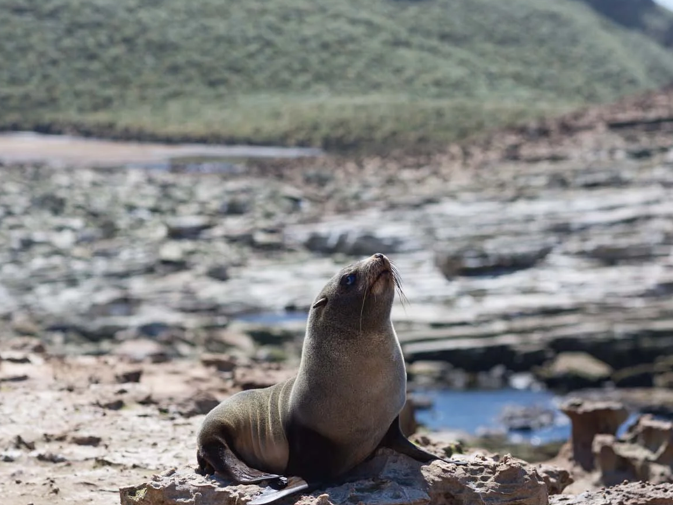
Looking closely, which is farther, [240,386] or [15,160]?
[15,160]

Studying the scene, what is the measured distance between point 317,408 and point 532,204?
20.4 metres

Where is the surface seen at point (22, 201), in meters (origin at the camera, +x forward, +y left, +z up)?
(26.68, 7.55, 1.23)

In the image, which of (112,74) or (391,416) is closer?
(391,416)

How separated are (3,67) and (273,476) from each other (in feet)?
165

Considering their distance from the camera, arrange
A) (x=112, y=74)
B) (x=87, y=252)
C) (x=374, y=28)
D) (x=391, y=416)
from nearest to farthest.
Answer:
1. (x=391, y=416)
2. (x=87, y=252)
3. (x=112, y=74)
4. (x=374, y=28)

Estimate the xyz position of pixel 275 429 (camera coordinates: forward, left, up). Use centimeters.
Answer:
(536, 30, -86)

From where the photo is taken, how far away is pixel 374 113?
150 ft

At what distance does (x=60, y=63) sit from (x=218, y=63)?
7.68 meters

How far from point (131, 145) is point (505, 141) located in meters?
16.0

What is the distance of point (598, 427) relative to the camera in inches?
405

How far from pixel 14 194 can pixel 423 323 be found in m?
12.8

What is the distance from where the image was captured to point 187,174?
3297 cm

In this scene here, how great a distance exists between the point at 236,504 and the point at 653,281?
623 inches

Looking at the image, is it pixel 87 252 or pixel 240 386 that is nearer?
pixel 240 386

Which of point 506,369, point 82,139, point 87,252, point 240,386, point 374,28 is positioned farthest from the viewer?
point 374,28

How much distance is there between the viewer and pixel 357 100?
49585 mm

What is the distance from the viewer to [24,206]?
1038 inches

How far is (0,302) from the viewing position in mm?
19901

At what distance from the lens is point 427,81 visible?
190 ft

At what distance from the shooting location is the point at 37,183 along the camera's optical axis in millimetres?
28883

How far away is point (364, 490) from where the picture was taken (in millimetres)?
4981

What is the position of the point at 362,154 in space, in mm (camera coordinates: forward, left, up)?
(37757, -893, 3330)
